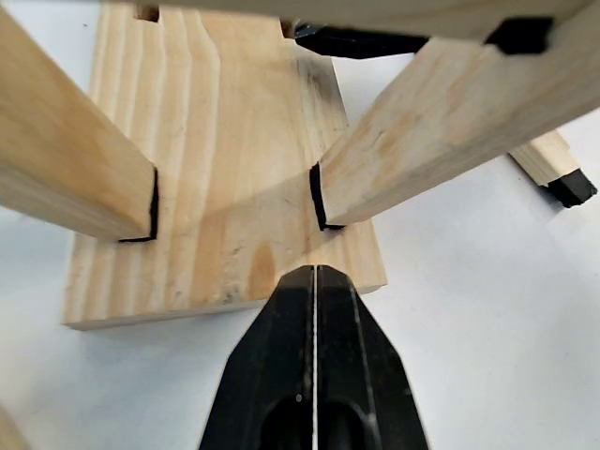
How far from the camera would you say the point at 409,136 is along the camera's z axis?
8.8cm

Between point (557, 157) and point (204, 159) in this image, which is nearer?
point (204, 159)

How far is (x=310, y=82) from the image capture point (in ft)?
0.58

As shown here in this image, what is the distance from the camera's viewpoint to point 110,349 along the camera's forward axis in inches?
5.00

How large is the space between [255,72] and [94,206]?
12.9cm

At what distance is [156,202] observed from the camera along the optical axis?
0.13m

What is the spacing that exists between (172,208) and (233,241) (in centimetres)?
3.2

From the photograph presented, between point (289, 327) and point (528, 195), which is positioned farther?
point (528, 195)

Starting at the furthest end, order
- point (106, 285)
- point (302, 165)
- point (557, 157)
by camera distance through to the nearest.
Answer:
point (557, 157) > point (302, 165) > point (106, 285)

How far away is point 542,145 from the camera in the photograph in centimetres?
23.4

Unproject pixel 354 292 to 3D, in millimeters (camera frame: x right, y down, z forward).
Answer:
(12, 12, 76)

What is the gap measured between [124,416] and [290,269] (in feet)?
0.31

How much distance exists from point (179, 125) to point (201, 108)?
15 millimetres

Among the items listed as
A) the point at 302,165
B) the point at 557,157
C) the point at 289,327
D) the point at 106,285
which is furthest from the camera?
the point at 557,157

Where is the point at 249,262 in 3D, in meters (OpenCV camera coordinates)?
(-0.027, 0.007, 0.129)

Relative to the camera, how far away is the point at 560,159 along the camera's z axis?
0.23 m

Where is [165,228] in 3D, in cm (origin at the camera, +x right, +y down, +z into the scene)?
(-6.5, -0.9, 12.7)

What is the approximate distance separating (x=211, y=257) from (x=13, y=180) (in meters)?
0.07

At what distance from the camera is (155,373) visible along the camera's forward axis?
0.13 m

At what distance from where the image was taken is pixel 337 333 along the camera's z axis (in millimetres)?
64

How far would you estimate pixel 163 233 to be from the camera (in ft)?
0.41

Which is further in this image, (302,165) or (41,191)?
(302,165)

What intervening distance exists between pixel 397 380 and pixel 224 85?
0.568ft
